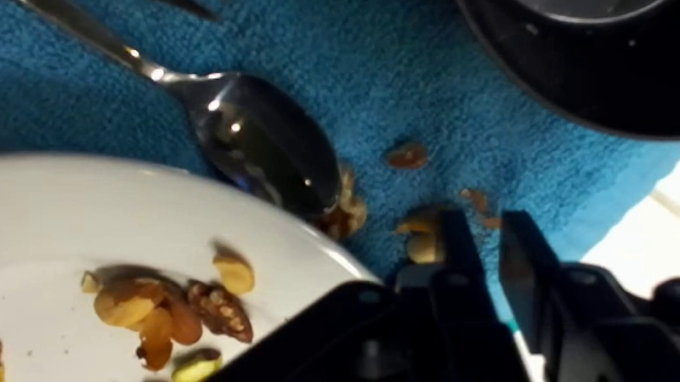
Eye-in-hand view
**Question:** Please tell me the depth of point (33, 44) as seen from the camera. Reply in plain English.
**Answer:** Point (33, 44) has a depth from the camera of 158 mm.

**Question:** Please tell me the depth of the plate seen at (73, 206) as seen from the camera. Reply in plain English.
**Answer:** The plate seen at (73, 206) has a depth from the camera of 166 mm.

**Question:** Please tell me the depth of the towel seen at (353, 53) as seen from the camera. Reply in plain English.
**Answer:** The towel seen at (353, 53) has a depth from the camera of 163 mm.

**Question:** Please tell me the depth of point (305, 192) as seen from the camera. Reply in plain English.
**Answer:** Point (305, 192) has a depth from the camera of 174 mm.

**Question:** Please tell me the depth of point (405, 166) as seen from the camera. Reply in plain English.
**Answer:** Point (405, 166) has a depth from the camera of 177 mm.

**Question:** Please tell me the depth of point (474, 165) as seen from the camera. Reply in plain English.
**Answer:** Point (474, 165) has a depth from the camera of 177 mm.

